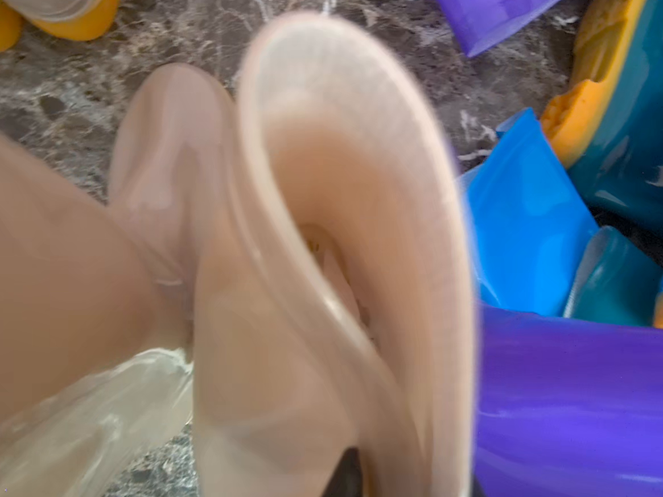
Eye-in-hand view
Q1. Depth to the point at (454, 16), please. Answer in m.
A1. Its depth is about 0.258 m.

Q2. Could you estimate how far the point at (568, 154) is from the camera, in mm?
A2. It's about 295 mm away.

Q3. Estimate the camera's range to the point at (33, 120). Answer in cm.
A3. That's 31.8 cm.

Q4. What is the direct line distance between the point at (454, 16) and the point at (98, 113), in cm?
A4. Approximately 27.0 cm.

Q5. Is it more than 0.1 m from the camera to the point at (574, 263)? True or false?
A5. true

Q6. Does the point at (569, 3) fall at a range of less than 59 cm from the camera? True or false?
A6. true

